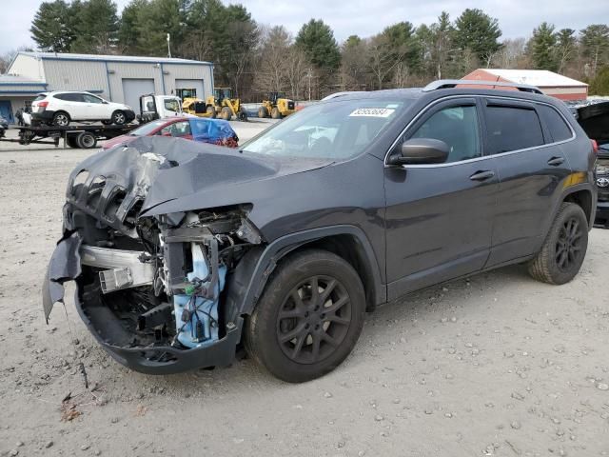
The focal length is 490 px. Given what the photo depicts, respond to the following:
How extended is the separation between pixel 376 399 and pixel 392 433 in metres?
0.31

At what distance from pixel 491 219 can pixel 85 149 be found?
19912mm

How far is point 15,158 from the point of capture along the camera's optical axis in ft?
55.3

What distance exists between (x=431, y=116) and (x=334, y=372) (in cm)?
194

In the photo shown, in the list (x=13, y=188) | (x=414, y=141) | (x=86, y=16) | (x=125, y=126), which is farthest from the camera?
(x=86, y=16)

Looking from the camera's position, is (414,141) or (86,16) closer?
(414,141)

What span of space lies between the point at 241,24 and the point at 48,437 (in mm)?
74773

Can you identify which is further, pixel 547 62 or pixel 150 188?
pixel 547 62

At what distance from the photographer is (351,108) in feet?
12.7

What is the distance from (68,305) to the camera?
4230 millimetres

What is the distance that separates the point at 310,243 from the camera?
3047mm

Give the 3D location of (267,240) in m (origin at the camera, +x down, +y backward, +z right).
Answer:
(0.07, -2.68, -0.20)

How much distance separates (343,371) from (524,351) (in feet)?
4.47

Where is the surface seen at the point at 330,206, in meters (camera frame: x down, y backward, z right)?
(-0.13, -2.92, 0.16)

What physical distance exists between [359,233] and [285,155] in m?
0.92

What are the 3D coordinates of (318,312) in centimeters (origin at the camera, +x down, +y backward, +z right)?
(52, -302, 9)

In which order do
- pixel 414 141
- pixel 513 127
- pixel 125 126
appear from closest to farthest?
pixel 414 141
pixel 513 127
pixel 125 126

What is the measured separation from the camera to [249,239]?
267cm

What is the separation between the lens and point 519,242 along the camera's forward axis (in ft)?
13.7

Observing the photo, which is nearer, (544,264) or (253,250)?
(253,250)

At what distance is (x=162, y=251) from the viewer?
8.98ft

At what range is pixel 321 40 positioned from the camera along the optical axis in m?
73.6

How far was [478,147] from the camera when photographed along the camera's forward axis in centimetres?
382
